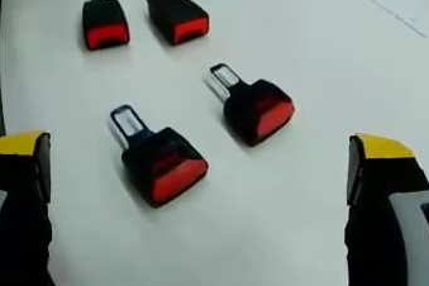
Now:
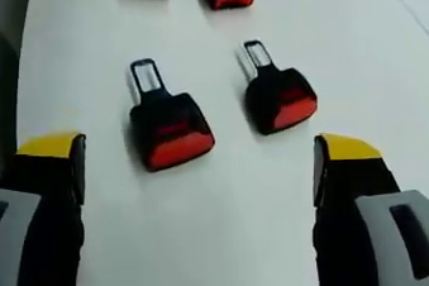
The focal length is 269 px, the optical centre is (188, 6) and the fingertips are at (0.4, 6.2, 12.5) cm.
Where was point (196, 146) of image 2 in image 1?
[192, 172]
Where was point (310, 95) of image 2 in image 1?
[284, 99]
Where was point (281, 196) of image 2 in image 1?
[286, 197]
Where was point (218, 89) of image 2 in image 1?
[196, 116]
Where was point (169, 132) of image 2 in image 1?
[163, 166]
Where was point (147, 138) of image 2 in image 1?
[144, 177]
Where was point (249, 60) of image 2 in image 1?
[219, 83]
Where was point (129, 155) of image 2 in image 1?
[132, 196]
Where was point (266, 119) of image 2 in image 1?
[249, 132]
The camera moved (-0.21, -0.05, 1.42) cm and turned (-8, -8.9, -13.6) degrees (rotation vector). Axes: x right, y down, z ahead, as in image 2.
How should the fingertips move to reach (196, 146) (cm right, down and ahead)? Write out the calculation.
Match in image 1: (192, 172)
Lens distortion: too large to triangulate
Estimated depth ≈ 16.3 cm
Right of the camera ≈ 0.5 cm
Down from the camera ≈ 9.3 cm
Offset = (right, down, depth) - fingertips = (0.5, 9.3, 16.3) - (0.4, 6.2, 12.5) = (0.1, 3.1, 3.8) cm
Is that point where the fingertips would close? no
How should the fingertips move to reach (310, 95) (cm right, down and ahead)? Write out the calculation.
Match in image 1: (284, 99)
Lens distortion: too large to triangulate
Estimated depth ≈ 19.2 cm
Right of the camera ≈ 9.8 cm
Down from the camera ≈ 7.1 cm
Offset = (right, down, depth) - fingertips = (9.8, 7.1, 19.2) - (0.4, 6.2, 12.5) = (9.4, 0.9, 6.7) cm
Is that point where the fingertips would close? no
